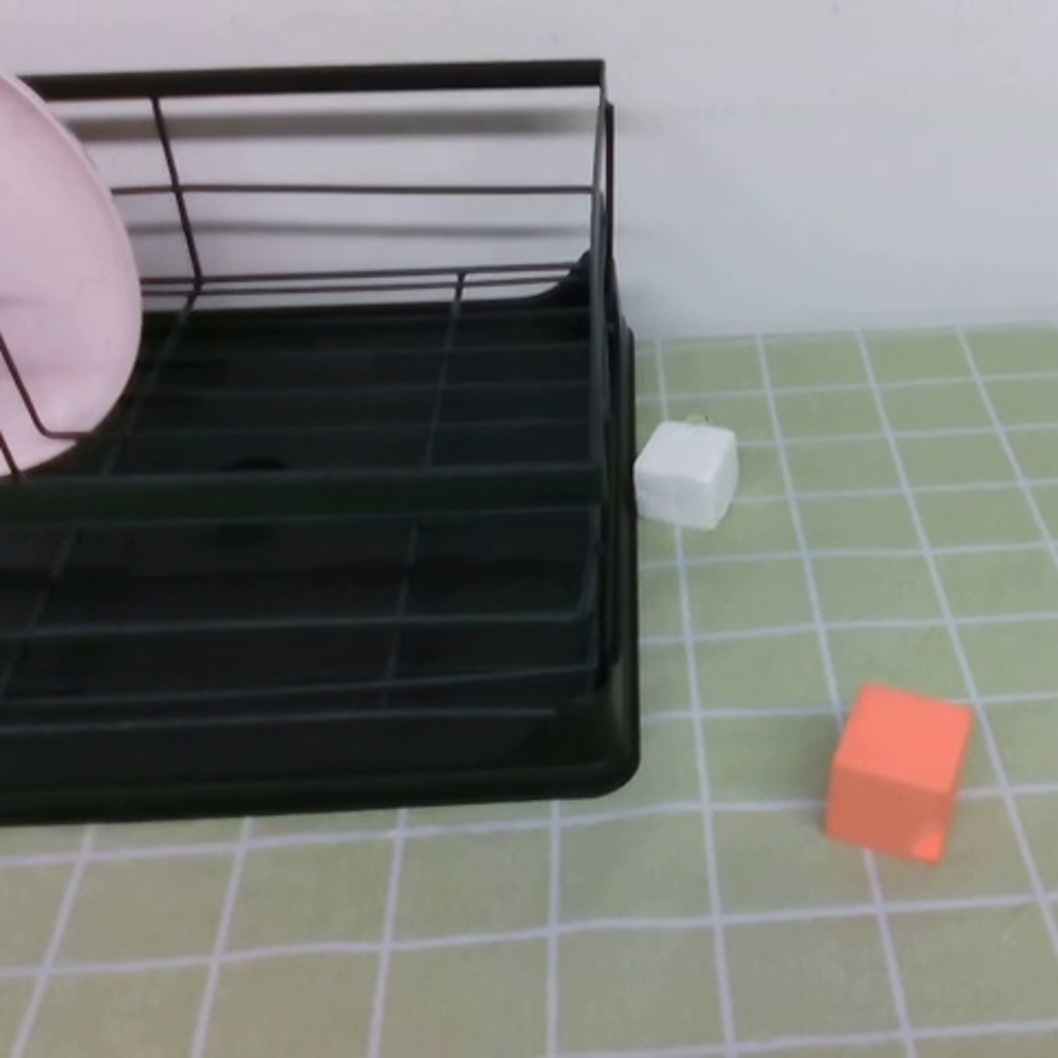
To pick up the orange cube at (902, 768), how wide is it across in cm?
3.6

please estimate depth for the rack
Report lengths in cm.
47.7

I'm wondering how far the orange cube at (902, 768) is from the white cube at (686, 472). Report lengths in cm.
16.6

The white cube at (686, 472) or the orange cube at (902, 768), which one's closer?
orange cube

